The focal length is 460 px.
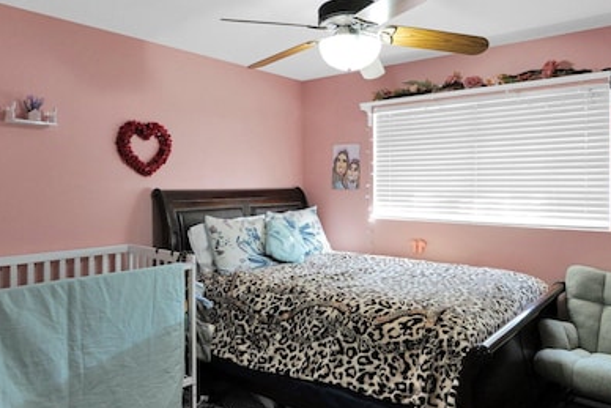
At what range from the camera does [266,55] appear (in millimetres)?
3796

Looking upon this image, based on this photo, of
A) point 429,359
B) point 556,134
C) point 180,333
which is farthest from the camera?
point 556,134

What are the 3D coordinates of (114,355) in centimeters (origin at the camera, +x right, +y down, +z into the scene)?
(-95, 75, 234)

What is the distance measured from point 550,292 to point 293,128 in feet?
8.85

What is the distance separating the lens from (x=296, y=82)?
467 centimetres

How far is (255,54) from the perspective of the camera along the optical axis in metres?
3.74

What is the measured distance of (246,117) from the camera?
4.14 metres

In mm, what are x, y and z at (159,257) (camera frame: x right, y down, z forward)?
(-933, 338, 2979)

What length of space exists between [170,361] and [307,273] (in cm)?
99

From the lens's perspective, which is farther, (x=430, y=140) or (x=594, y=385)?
(x=430, y=140)

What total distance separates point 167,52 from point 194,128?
0.61 metres

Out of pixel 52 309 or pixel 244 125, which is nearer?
pixel 52 309

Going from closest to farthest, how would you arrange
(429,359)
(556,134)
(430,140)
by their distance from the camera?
(429,359) < (556,134) < (430,140)

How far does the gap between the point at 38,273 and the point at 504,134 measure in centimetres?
337

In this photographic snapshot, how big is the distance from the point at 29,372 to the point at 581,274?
315cm

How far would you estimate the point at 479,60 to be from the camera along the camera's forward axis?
141 inches

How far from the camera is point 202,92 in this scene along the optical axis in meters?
3.77

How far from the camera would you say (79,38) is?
3.00 meters

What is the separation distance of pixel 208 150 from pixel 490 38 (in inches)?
91.8

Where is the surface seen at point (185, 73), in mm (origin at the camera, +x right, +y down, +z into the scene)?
(-958, -1043, 3636)

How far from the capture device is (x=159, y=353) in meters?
2.53

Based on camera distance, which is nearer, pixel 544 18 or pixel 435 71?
pixel 544 18

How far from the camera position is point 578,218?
3.25m
